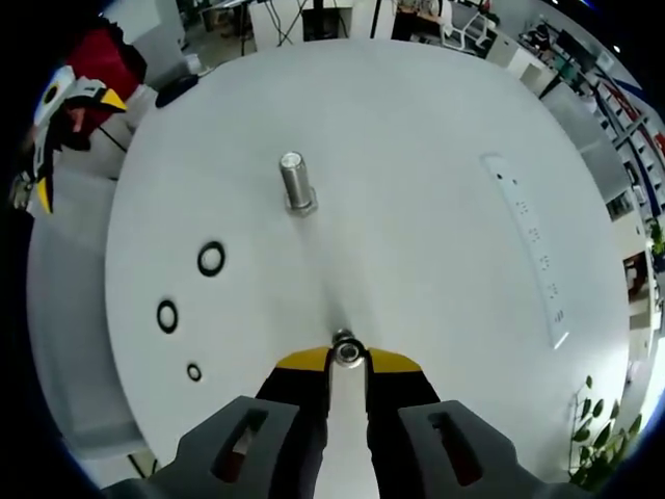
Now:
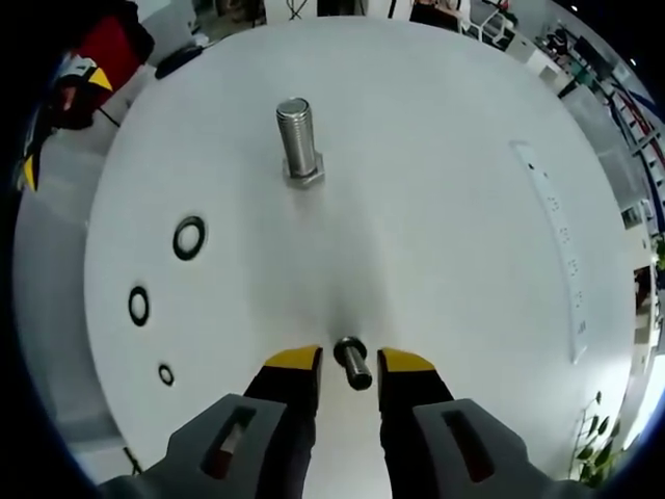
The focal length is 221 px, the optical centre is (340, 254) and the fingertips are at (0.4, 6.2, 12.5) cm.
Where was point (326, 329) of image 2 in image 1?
[327, 332]
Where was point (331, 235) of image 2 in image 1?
[326, 253]
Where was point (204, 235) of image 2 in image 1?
[224, 256]
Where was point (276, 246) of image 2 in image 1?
[283, 264]
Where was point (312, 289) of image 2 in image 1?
[312, 299]
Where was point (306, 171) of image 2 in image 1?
[303, 203]
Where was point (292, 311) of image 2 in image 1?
[299, 317]
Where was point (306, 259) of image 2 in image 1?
[307, 274]
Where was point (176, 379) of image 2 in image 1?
[203, 375]
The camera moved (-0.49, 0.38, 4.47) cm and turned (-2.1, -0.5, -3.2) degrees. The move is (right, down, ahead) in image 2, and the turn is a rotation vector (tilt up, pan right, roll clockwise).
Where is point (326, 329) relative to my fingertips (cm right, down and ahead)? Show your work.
In image 1: (327, 332)
Lens distortion: too large to triangulate
Depth by eye: about 13.4 cm
Right of the camera: about -0.9 cm
Down from the camera: about 4.7 cm
Offset = (right, down, depth) - fingertips = (-0.9, 4.7, 13.4) - (0.4, 6.2, 12.5) = (-1.3, -1.5, 0.9) cm
If I closed now, would that point be between the fingertips? maybe
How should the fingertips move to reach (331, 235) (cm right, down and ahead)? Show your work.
In image 1: (326, 253)
Lens distortion: small
With the camera's turn undone = (326, 253) rotated by (2.1, 0.5, 3.2) degrees = (328, 244)
Parallax in y = 244 - 235 = 9 px, too small to triangulate
Depth by eye: about 14.8 cm
Right of the camera = (x - centre x) * depth / focal length = (331 - 340) * 14.8 / 221 = -0.6 cm
Down from the camera = (y - centre y) * depth / focal length = (235 - 254) * 14.8 / 221 = -1.3 cm
Offset = (right, down, depth) - fingertips = (-0.6, -1.3, 14.8) - (0.4, 6.2, 12.5) = (-1.0, -7.5, 2.3) cm
If I closed now, would that point be between the fingertips? no
